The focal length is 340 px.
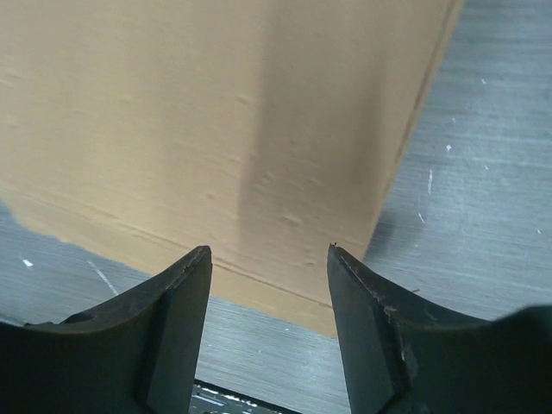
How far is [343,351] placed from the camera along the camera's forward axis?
0.118 meters

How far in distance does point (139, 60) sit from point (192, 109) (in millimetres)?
42

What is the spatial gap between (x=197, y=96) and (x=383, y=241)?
16.6 cm

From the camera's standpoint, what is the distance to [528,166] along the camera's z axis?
20.7 cm

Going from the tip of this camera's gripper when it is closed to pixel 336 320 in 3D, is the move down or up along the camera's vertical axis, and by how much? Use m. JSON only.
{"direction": "down", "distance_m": 0.024}

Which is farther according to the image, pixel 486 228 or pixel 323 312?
pixel 486 228

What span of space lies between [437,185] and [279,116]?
0.124 m

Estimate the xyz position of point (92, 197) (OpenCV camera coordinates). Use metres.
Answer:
(-0.111, -0.009, 0.208)

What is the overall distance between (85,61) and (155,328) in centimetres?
18.0

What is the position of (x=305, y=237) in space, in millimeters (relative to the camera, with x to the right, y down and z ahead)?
(19, 14, 183)

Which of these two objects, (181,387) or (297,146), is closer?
(181,387)

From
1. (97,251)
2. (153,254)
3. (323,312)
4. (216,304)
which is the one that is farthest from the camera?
(216,304)

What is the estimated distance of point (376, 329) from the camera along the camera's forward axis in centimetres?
7.8

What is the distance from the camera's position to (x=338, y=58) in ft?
0.517

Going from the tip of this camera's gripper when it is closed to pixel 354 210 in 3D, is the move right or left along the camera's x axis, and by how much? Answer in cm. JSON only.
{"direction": "right", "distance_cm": 4.5}

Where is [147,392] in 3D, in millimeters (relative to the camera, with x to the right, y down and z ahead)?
(-28, 40, 75)

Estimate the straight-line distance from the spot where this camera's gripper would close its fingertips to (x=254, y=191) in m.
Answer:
0.045

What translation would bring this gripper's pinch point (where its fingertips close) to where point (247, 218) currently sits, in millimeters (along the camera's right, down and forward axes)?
(-11, -14, 38)

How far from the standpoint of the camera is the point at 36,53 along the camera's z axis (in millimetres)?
201

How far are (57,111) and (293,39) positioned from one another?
148 mm

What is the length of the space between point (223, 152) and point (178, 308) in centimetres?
10.4

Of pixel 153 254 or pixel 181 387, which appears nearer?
pixel 181 387

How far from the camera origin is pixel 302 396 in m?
0.342

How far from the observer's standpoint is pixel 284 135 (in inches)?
6.89

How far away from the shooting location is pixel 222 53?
17.2 centimetres

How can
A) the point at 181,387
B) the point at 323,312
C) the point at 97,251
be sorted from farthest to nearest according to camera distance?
the point at 97,251 > the point at 323,312 > the point at 181,387

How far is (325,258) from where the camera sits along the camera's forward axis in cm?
18.4
